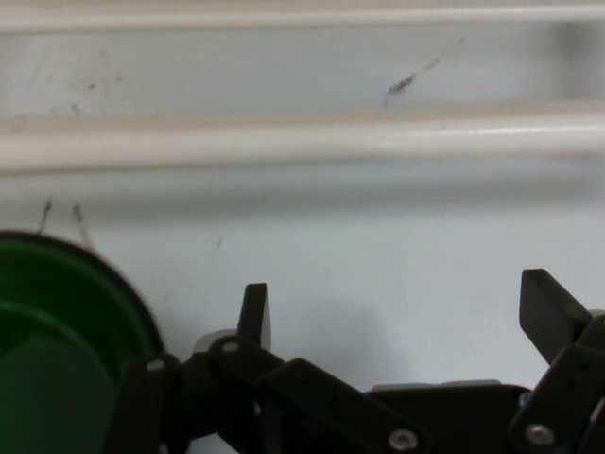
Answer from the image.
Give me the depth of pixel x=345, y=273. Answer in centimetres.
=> roughly 29.2 cm
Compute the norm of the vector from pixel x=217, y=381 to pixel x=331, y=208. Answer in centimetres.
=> roughly 17.8 cm
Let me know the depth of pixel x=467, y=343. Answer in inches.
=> roughly 11.1 in
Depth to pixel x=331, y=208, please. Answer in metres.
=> roughly 0.302 m
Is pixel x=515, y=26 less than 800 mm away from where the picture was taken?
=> yes
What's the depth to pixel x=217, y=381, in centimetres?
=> roughly 13.4 cm
